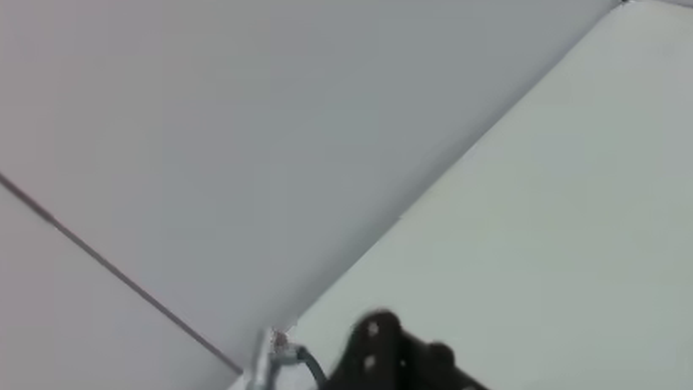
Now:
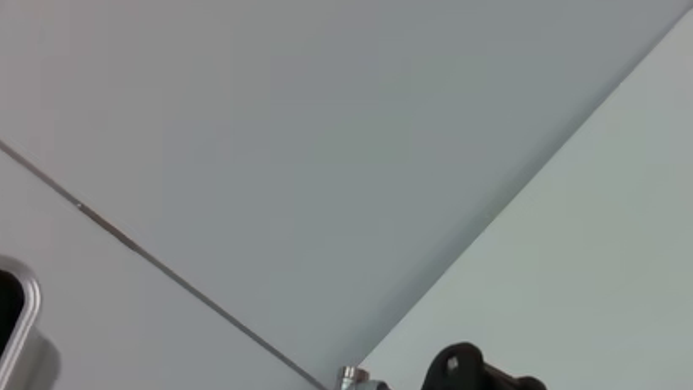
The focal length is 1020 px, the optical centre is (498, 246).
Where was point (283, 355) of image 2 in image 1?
[197, 332]
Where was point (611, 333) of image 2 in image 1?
[522, 319]
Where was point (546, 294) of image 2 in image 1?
[462, 280]
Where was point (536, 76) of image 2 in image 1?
[460, 68]
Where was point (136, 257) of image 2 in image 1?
[50, 228]
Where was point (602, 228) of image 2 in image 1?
[518, 219]
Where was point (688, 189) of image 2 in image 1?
[601, 185]
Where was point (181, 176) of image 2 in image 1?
[100, 149]
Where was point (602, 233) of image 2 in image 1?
[518, 224]
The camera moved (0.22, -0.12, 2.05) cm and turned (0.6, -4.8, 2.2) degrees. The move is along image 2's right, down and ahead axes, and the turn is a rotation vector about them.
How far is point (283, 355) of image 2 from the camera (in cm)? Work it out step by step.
In image 1: (197, 332)
Lens distortion: small
With the camera's turn undone = (197, 332) rotated by (-0.6, 4.8, -2.2) degrees = (291, 351)
Disparity in x = 291 - 283 = 8 px, too small to triangulate
Estimated depth ≈ 72.7 cm
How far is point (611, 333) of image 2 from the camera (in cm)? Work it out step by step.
In image 1: (522, 319)
Lens distortion: small
With the camera's turn undone = (522, 319) rotated by (-0.6, 4.8, -2.2) degrees = (611, 328)
Disparity in y = 328 - 333 = -5 px, too small to triangulate
Estimated depth ≈ 57.8 cm
